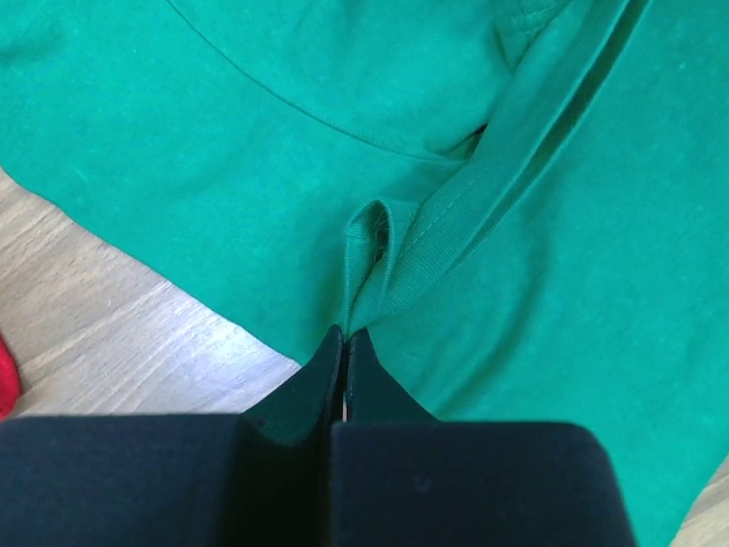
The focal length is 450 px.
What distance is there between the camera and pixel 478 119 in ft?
0.606

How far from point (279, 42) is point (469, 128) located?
85 mm

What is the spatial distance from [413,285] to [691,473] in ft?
0.483

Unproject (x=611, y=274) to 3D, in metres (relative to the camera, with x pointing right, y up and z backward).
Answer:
(0.099, 0.000, -0.180)

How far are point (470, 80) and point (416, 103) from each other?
0.024 meters

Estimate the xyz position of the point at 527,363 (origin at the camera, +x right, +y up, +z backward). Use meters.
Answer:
(0.067, -0.037, -0.185)

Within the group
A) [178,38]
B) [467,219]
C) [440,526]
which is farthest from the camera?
[178,38]

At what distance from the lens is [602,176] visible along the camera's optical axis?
6.96 inches

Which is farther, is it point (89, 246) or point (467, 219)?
point (89, 246)

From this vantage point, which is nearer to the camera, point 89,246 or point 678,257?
point 678,257

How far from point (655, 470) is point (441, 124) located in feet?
0.557

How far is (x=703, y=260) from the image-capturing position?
0.582 feet

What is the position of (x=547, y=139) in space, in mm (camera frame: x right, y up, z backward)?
(71, 52, -175)

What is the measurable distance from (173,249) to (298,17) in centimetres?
10.8

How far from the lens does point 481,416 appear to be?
188 millimetres

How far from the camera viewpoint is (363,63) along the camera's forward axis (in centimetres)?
18.4

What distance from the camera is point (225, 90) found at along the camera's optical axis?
0.186m

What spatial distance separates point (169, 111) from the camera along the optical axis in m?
0.188

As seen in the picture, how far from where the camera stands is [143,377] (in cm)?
20.3

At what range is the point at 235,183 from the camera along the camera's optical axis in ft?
0.616

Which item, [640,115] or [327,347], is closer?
[327,347]

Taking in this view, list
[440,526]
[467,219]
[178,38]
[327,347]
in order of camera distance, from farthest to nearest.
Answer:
[178,38], [467,219], [327,347], [440,526]
